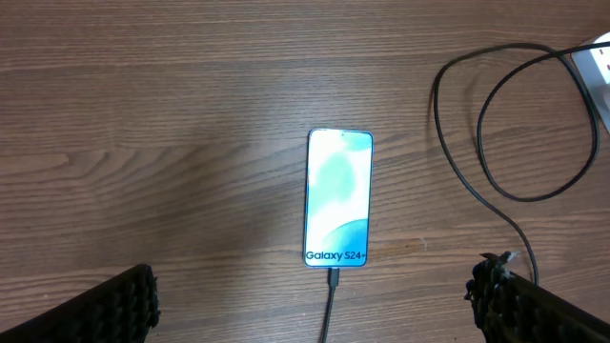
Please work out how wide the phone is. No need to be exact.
About 7 cm across.
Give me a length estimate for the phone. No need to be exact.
It comes to about 16 cm.
